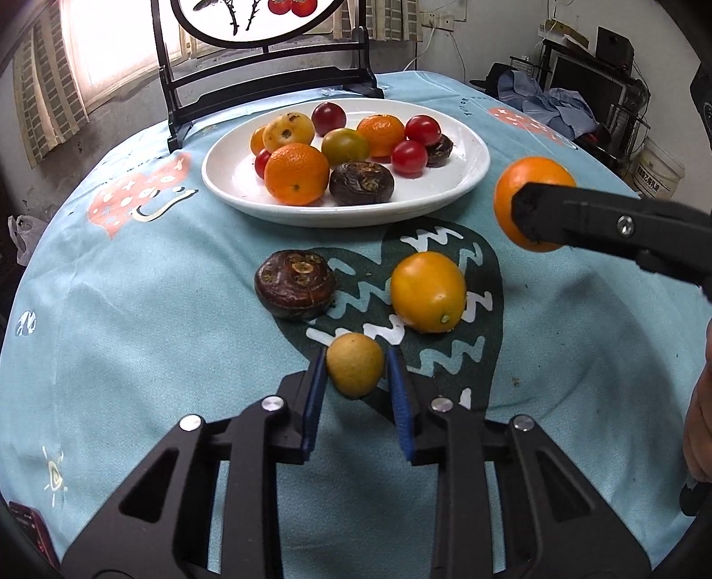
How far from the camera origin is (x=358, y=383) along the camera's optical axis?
10.9 centimetres

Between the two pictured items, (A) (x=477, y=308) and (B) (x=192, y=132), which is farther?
(B) (x=192, y=132)

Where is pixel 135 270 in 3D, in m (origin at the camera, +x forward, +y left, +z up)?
(0.160, 0.169, 0.013)

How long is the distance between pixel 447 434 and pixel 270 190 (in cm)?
17.0

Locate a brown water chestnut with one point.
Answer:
[294, 283]

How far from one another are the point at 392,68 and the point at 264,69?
52.1 cm

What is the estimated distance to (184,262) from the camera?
16.4cm

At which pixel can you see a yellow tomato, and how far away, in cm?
[427,291], 11.6 cm

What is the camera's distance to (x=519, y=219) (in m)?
0.076

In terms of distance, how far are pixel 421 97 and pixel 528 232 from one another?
446mm

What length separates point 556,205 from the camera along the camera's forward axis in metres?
0.065

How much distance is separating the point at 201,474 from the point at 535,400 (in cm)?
14.3

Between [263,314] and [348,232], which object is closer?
[263,314]

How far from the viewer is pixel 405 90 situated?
1.343 feet

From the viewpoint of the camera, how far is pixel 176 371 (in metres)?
0.119

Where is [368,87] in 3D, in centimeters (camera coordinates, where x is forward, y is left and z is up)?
(38.5, -2.3, 35.3)

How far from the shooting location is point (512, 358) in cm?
12.5

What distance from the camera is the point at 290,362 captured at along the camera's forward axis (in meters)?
0.127

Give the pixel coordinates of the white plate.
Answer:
[462,177]

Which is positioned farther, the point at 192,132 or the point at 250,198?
the point at 192,132

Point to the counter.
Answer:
(132, 312)

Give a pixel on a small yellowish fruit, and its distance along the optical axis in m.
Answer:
[355, 370], 0.108 m
